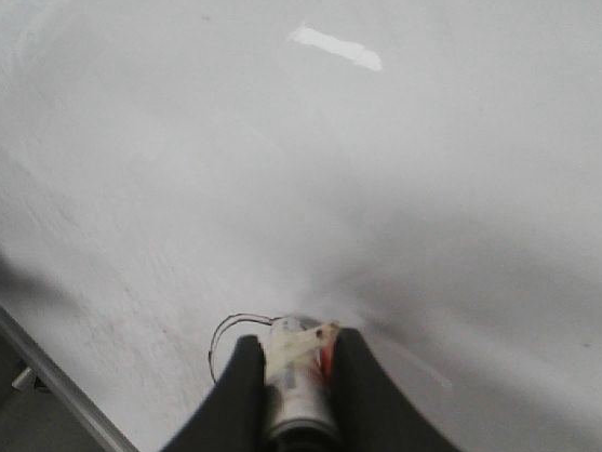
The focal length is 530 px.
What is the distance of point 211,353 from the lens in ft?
0.794

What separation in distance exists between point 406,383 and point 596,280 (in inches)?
2.84

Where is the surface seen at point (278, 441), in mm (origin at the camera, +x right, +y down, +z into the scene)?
(-4, 35, 85)

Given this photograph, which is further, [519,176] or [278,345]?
[519,176]

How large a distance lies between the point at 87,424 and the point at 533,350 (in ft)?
0.935

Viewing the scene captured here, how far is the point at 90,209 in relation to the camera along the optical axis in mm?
272

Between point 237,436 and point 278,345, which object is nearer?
point 237,436

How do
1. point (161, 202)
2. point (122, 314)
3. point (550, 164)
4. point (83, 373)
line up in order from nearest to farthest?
point (550, 164) < point (161, 202) < point (122, 314) < point (83, 373)

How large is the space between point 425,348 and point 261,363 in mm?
95

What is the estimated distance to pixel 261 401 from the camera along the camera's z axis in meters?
0.094

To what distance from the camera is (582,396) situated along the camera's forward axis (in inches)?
6.01

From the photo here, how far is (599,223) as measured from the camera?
0.149 metres

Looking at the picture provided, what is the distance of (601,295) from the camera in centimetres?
14.9

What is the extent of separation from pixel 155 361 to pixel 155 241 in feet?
0.226

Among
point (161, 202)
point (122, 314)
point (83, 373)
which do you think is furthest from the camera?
point (83, 373)

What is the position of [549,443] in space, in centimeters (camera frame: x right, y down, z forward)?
(7.5, 6.6, 16.3)

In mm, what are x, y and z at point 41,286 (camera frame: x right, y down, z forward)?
(-161, 37, 328)

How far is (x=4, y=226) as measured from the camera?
0.342 meters

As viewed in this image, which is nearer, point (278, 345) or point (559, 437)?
point (278, 345)

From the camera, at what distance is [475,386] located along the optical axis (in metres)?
0.173

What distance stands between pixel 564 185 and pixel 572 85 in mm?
28

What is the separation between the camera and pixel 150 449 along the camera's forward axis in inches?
11.27

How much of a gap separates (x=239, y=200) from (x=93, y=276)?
0.125 metres
